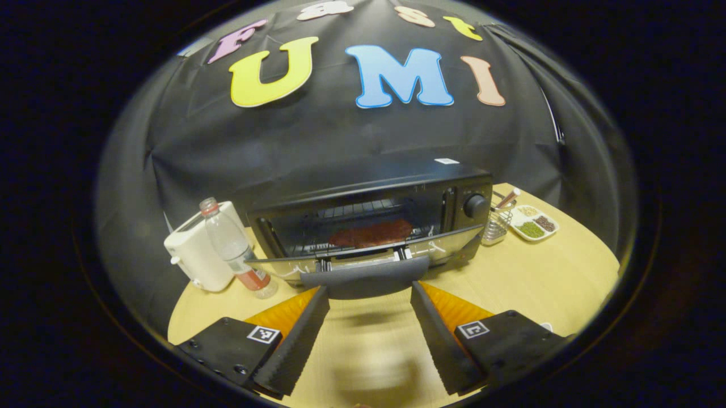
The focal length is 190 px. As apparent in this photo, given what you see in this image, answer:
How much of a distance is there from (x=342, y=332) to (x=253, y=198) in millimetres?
604

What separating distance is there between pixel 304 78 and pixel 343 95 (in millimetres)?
158

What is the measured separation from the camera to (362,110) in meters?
0.521

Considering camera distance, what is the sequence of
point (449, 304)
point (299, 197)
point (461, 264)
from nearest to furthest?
point (449, 304), point (299, 197), point (461, 264)

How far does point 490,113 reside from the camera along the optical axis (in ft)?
1.768

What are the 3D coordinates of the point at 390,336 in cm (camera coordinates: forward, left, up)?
(18.8, -3.7, -19.8)

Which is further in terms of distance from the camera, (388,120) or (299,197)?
(388,120)

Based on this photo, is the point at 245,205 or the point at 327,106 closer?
the point at 327,106

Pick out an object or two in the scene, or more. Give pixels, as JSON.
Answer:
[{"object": "white toaster", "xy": [195, 255]}, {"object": "clear bottle", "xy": [235, 252]}, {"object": "bench", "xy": [539, 272]}]

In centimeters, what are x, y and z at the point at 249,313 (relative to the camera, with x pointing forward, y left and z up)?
(23.5, 21.3, -22.1)

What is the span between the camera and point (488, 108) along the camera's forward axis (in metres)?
0.528

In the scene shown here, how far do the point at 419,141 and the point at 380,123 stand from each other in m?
0.157

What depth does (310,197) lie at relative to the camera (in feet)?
0.635

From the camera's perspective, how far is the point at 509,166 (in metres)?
0.672

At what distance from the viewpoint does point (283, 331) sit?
0.071 m

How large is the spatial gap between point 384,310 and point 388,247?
162mm

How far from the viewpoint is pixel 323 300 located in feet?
0.419

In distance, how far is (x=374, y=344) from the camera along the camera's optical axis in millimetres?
178
